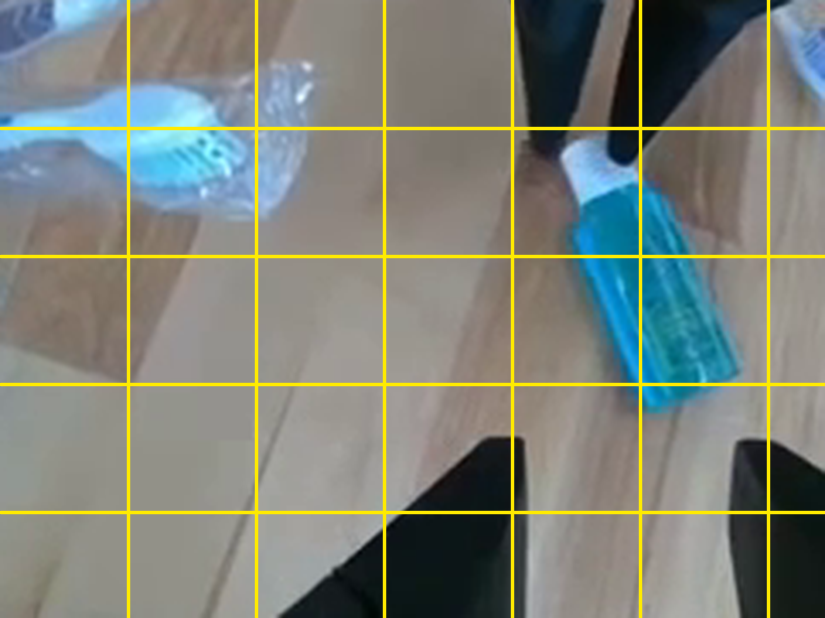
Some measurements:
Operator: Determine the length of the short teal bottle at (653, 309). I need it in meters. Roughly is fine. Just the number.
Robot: 0.09
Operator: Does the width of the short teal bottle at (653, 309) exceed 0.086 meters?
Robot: no
